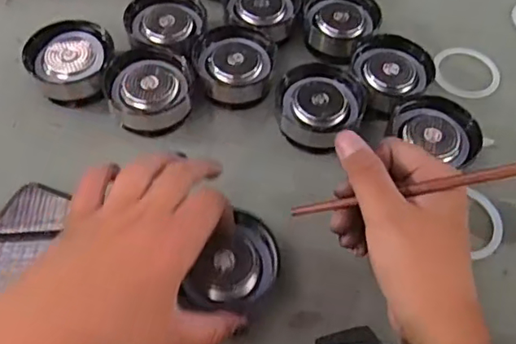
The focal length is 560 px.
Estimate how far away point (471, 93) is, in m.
0.462
